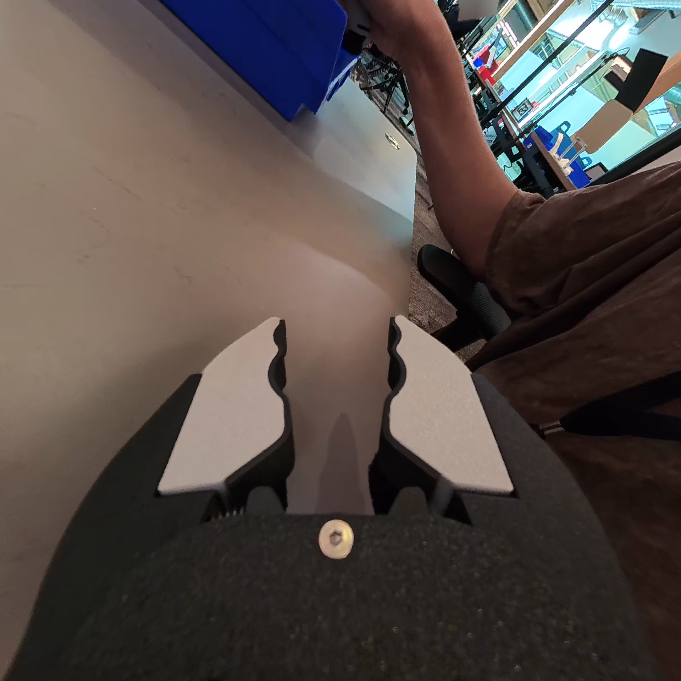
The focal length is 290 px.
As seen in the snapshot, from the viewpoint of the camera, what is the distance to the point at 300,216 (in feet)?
0.84

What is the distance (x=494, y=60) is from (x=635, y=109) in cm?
441.6

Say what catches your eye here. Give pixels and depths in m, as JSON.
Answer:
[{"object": "black chair armrest", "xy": [453, 280], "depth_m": 0.416}, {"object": "grey table", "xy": [129, 221], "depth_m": 0.159}]

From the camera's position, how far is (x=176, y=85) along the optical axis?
0.23m

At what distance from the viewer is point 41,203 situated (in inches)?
5.34

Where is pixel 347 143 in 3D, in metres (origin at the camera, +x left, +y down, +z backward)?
(-0.009, -0.267, -0.387)

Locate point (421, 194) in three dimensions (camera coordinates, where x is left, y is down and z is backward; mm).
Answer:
(-754, -1349, -2648)

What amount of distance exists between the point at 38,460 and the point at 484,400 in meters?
0.15

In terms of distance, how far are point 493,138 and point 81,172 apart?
4.44 m

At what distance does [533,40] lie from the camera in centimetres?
447.3

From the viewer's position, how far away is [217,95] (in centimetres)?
25.5

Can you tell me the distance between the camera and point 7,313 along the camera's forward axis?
113mm

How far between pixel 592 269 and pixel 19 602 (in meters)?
0.45

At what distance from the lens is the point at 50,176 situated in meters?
0.14

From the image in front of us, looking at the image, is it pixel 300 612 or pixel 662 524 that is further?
pixel 662 524

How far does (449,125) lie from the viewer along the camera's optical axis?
337mm

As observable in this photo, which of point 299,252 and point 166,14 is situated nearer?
point 299,252

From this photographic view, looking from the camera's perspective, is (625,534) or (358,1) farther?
(358,1)
